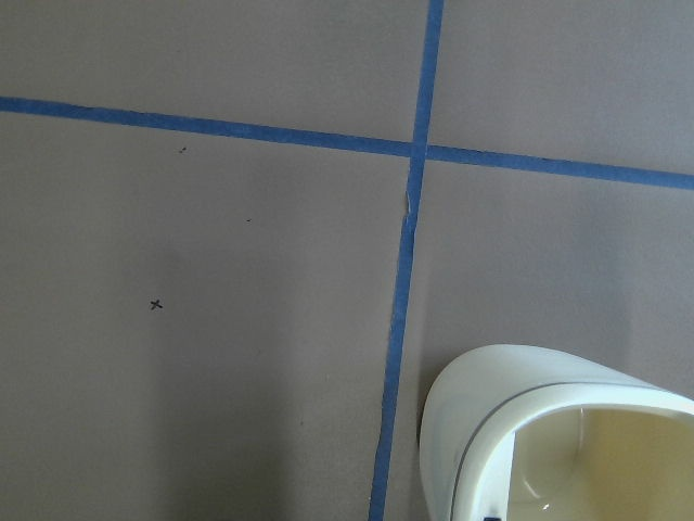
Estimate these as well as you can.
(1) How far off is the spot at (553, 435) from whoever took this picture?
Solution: 0.346 metres.
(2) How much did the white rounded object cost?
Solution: I can't tell from the photo how much it cost.
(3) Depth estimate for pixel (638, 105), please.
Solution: 0.345 metres.
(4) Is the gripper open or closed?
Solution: Can't tell from this view
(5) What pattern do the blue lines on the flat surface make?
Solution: A cross shape
